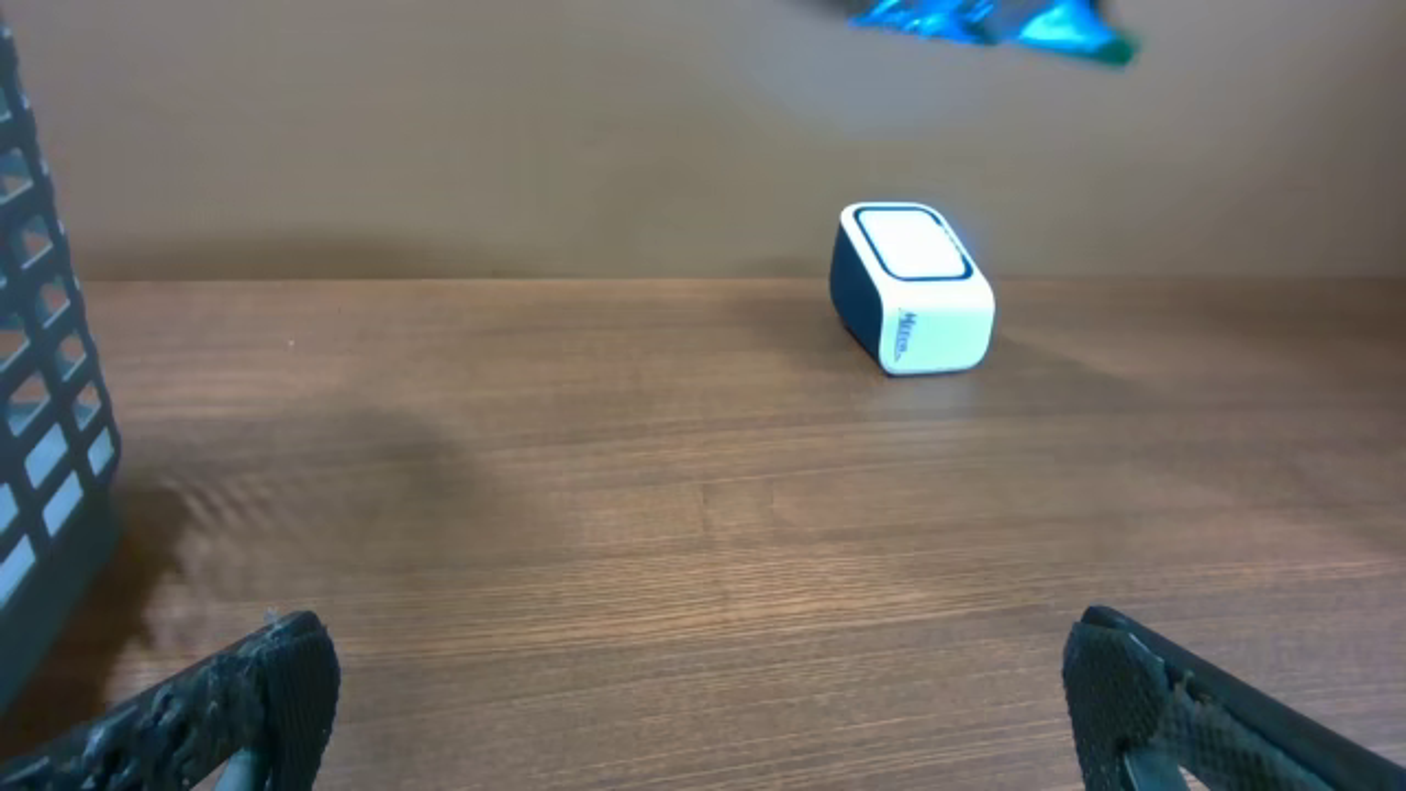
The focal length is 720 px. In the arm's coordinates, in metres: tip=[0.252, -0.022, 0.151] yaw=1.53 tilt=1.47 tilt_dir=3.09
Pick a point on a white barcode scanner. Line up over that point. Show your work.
White barcode scanner: at (910, 288)
Spot straight below the gripper: below the image
Offset right in the image ≈ 0.145 m
Offset up in the image ≈ 0.382 m
Image right, in the arm's axes = (cos(yaw), sin(yaw)) = (cos(1.53), sin(1.53)) = (0.041, 0.999)
Image up, in the arm's axes = (-sin(yaw), cos(yaw)) = (-0.999, 0.041)
Move = offset right × image right + offset up × image up = 0.145 × (0.041, 0.999) + 0.382 × (-0.999, 0.041) = (-0.376, 0.161) m
Goal = tip + move = (0.252, -0.022) + (-0.376, 0.161) = (-0.124, 0.139) m
Distance to move = √((-0.376)² + 0.161²) = 0.409 m
Lined up before moving (within 0.02 m)? 0.409 ≥ 0.02, so no
